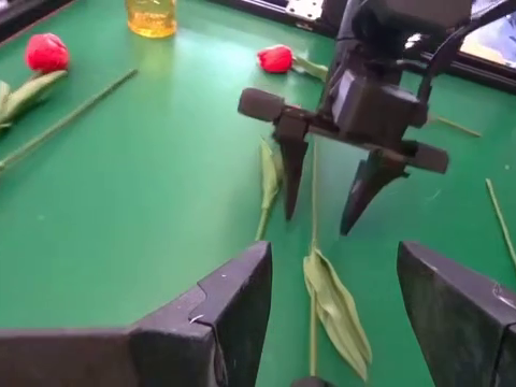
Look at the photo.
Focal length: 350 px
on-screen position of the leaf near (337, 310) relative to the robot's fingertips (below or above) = Below
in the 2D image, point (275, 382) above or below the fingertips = Below
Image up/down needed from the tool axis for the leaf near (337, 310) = Down
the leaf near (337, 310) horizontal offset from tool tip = 14 mm to the right
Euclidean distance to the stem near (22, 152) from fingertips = 325 mm
